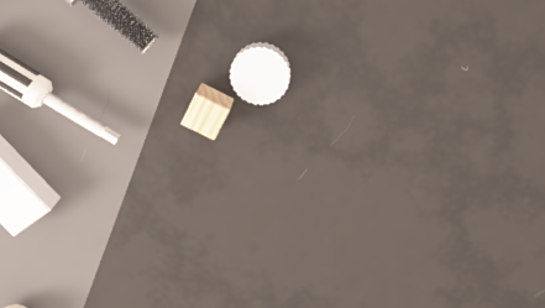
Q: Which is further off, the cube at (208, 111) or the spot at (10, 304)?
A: The spot at (10, 304)
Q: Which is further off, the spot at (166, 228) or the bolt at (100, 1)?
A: The spot at (166, 228)
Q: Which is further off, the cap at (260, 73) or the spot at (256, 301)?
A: The spot at (256, 301)
